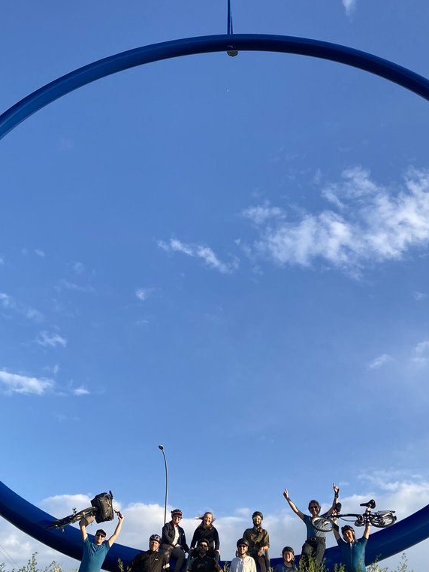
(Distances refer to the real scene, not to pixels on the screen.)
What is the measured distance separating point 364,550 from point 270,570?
5.51 ft

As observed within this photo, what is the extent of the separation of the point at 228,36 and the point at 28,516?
30.5ft

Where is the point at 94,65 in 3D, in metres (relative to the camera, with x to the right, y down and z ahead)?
(-2.25, -4.13, 14.92)

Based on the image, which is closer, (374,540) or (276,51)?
(374,540)

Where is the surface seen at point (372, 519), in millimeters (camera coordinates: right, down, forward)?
(2368, 3489, 12017)

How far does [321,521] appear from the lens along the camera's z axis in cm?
1113

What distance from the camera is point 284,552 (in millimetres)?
11463

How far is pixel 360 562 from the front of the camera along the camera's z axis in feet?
33.5

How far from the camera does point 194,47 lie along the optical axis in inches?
600

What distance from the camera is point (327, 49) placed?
49.3 ft

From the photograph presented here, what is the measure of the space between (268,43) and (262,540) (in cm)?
913

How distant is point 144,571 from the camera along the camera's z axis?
10.5 m

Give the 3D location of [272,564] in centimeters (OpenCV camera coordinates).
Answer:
(83, 398, 1148)

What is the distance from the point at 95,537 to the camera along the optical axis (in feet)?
37.3

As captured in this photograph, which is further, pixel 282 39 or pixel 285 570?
pixel 282 39

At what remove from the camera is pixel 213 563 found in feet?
34.1

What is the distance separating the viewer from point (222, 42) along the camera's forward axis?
15.1 meters

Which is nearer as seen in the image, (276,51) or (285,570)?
(285,570)

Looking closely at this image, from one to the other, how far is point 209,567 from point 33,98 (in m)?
8.87

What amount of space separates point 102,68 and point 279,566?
933 centimetres

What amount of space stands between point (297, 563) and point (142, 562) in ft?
7.50
